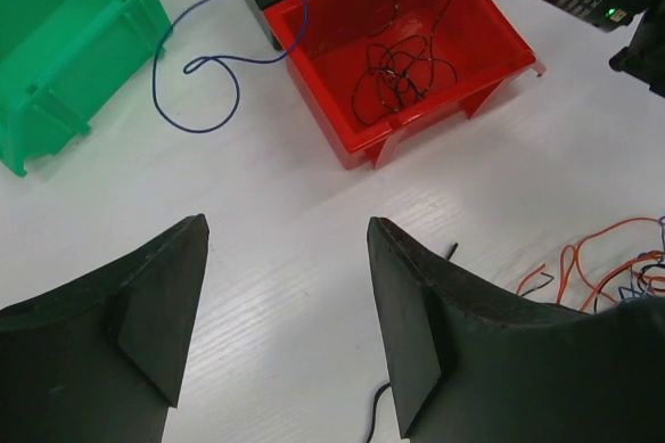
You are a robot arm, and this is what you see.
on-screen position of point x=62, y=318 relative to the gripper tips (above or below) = Below.
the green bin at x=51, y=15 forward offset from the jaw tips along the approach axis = 27.4 cm.
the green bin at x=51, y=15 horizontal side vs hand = Left.
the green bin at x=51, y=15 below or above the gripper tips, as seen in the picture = Above.
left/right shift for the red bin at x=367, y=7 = Right: 5.6 cm.
